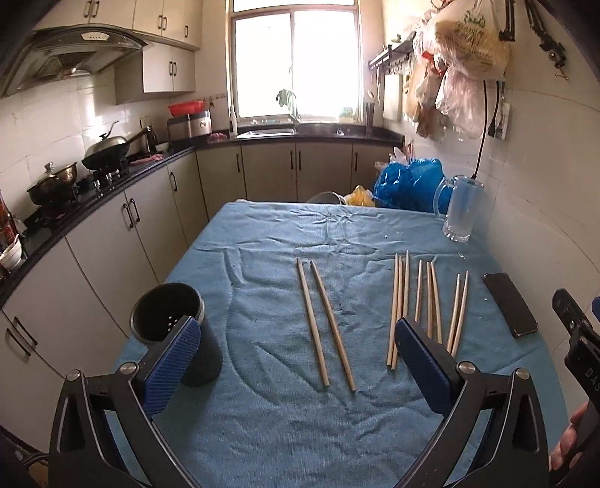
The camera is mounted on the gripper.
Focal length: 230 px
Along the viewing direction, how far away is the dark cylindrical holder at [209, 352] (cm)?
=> 21.5 cm from the camera.
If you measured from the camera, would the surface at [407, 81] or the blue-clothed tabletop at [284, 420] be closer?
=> The blue-clothed tabletop at [284, 420] is closer to the camera.
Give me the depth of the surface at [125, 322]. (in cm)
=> About 83.4 cm from the camera.
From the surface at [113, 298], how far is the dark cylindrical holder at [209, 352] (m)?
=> 0.919 m or so.
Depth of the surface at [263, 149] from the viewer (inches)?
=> Approximately 54.5 in.
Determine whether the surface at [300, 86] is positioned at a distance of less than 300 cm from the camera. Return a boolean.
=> true
